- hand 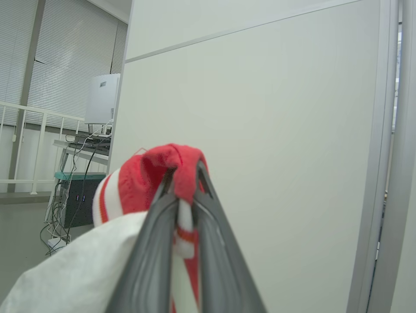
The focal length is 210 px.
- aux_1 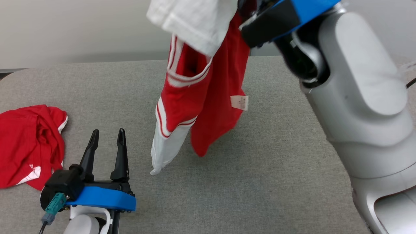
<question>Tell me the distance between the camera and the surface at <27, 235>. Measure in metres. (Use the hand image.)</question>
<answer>about 1.601 meters</answer>
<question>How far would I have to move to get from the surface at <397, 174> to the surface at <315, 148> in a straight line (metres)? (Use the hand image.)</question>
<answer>about 0.165 meters</answer>
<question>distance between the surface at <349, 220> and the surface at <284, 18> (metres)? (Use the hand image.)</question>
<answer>about 0.571 meters</answer>
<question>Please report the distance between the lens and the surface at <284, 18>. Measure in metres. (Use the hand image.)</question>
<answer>about 0.628 meters</answer>
